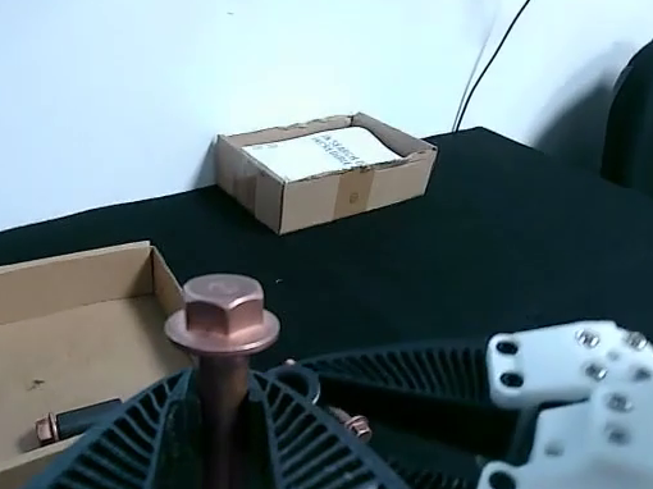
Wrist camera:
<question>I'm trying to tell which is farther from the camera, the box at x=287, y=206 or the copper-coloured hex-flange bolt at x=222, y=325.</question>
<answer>the box</answer>
